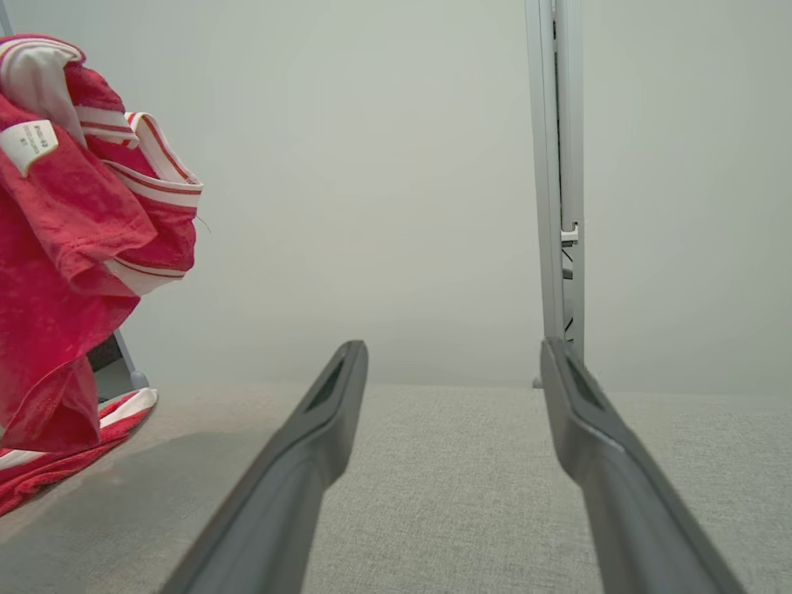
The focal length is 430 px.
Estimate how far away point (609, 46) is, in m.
0.579
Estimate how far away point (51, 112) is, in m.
0.244
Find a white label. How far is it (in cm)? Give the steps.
Location: (27, 141)
Edges: (9, 157), (52, 124)
Size in pixels = √((52 - 9)² + (157 - 124)²) = 54 px
Actual size ≈ 2.9 cm
Depth = focal length × actual size / size in pixels = 430 × 2.9 / 54 = 23.1 cm
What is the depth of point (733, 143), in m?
0.574
